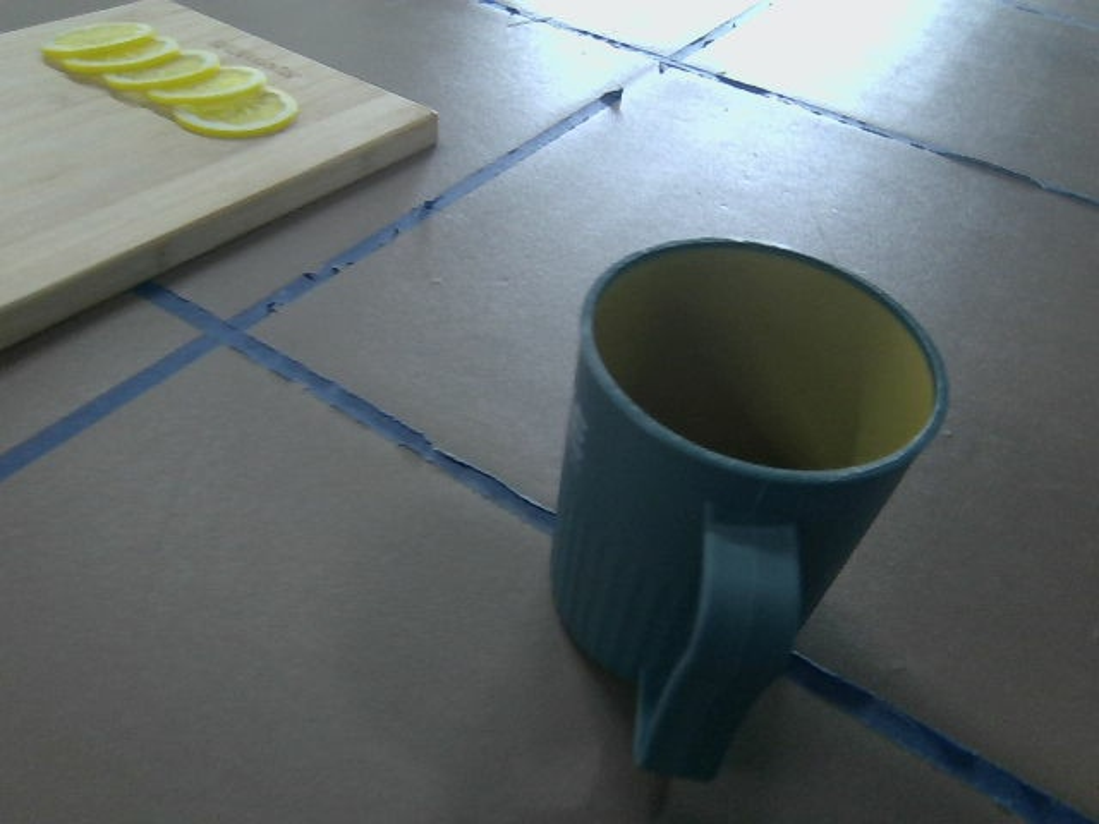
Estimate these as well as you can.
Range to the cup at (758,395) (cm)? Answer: The camera is 23.2 cm from the cup at (758,395).
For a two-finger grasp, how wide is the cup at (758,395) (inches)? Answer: About 2.9 in.
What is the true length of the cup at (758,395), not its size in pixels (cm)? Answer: Probably 12.1 cm.
